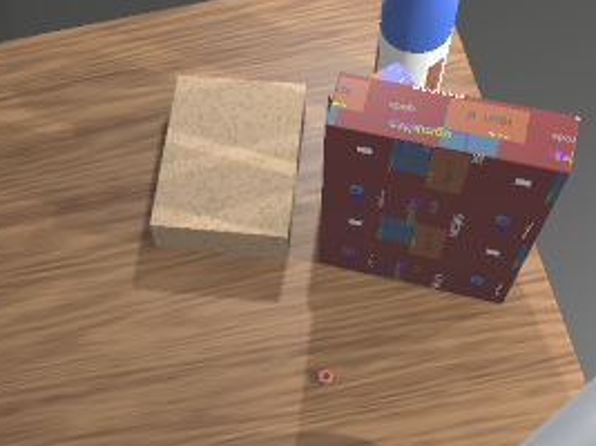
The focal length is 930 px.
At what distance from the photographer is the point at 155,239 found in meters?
1.040

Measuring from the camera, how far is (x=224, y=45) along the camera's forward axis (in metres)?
1.190

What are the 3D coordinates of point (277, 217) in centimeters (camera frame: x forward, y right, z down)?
(101.2, -2.2, -0.6)

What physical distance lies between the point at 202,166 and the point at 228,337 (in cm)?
19.4

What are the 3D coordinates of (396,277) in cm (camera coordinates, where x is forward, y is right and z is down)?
(103.2, 10.7, 6.0)

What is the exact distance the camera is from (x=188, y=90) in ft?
3.575

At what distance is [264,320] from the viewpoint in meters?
1.018

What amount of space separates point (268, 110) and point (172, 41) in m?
0.200

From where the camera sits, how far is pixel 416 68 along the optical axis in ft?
3.336

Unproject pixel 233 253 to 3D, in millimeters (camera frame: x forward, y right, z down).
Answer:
(1050, -74, 34)

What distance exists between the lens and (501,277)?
3.184ft

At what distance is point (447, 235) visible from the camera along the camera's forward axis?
3.019 feet

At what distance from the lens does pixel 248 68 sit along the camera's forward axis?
3.850 ft

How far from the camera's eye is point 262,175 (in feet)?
3.402
